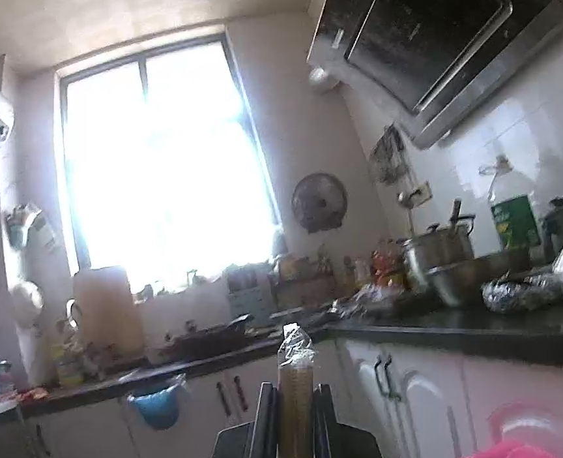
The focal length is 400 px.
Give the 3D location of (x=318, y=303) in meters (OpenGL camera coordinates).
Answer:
(0.175, -0.349, -1.874)

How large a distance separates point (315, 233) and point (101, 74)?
1775 millimetres

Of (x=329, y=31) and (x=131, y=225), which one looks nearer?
(x=329, y=31)

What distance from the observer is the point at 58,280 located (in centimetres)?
184.1

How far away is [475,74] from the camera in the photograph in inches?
40.27

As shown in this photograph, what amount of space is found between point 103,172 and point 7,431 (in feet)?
4.875

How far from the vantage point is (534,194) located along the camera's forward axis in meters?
0.925

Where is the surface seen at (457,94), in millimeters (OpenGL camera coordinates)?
(548, 449, -1149)

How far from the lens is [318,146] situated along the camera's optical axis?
2.182 m

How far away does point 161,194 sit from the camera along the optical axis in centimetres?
213.9

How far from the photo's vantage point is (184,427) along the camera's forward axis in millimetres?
1263

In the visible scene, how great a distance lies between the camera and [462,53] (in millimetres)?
1020

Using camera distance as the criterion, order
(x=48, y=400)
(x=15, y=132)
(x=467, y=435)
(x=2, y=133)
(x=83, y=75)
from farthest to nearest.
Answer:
(x=83, y=75) > (x=15, y=132) > (x=2, y=133) > (x=48, y=400) > (x=467, y=435)

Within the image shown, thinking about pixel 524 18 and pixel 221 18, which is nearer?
pixel 524 18

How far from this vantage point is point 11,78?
193.6cm

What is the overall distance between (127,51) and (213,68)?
0.594 m

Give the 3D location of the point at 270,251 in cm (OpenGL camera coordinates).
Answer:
(-5.8, -11.4, -204.8)

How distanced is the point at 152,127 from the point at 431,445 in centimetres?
214.9

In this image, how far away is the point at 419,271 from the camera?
1.185 meters

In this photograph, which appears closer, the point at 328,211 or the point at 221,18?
the point at 328,211

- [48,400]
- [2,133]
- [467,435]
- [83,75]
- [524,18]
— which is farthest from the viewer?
[83,75]

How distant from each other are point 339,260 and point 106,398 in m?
1.247

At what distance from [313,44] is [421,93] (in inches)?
17.72
